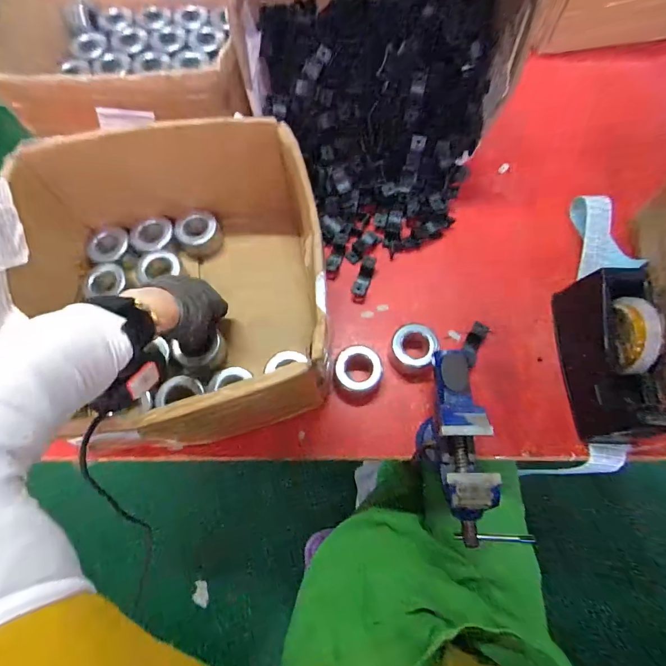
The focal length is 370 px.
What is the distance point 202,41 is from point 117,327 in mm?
580

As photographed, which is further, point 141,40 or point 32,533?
point 141,40

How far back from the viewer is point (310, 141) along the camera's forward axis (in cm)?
53.6

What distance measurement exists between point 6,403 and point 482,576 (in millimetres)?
605

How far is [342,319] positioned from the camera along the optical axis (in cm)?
54.1

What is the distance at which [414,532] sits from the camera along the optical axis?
57.1 cm

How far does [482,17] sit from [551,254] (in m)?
0.338

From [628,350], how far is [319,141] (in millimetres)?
476

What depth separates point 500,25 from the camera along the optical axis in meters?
0.483

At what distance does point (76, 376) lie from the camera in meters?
0.263

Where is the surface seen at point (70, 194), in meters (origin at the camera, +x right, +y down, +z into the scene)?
(-0.344, -0.182, 0.485)

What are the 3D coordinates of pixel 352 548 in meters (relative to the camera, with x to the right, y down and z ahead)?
(0.030, 0.329, 0.563)

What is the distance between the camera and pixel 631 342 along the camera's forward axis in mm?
414

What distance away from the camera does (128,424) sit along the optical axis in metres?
0.318

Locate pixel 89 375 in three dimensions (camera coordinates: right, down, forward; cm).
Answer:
(-18.1, 3.2, 27.5)

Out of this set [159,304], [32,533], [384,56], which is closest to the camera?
[32,533]

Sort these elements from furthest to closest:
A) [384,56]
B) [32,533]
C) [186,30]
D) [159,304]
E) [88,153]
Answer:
1. [186,30]
2. [384,56]
3. [88,153]
4. [159,304]
5. [32,533]

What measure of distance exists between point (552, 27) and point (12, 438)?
90.8 cm

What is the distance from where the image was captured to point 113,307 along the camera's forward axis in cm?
30.8

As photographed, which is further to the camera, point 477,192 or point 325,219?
point 477,192

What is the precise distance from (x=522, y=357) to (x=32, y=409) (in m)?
0.553

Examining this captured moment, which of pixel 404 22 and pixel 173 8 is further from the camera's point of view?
pixel 173 8

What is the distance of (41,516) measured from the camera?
194mm
